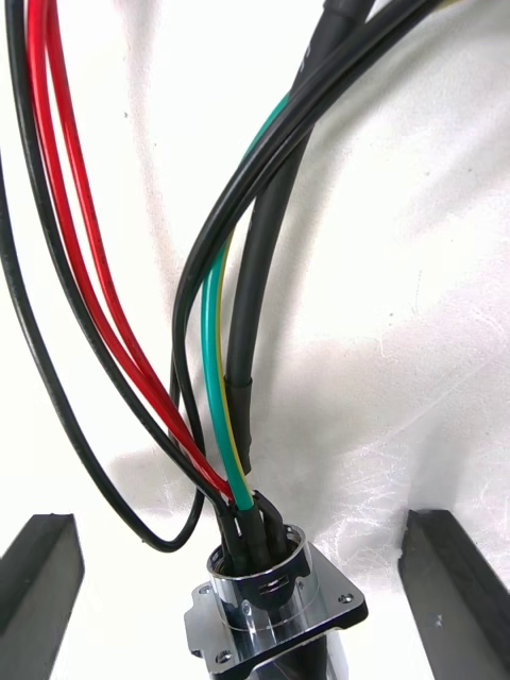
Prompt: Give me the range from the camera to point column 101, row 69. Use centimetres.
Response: About 6.8 cm from the camera.

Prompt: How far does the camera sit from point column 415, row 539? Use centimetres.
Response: Maybe 9.5 cm.

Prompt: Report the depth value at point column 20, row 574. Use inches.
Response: 3.4 in from the camera.

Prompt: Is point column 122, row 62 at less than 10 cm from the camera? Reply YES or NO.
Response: YES

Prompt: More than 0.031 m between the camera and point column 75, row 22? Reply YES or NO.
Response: YES

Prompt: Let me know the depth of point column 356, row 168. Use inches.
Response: Roughly 2.6 in.

